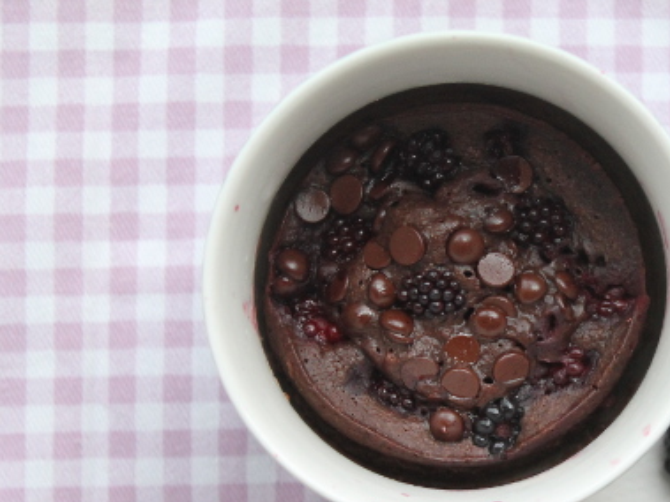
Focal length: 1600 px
Q: Quick one: depth of the chocolate mug cake at (x=458, y=287)?
A: 33.2 centimetres
Q: Estimate how far from the lens pixel (x=80, y=426) is.
A: 37.9 centimetres
Q: What is the distance between the camera and pixel (x=380, y=126)?
A: 33.0 centimetres
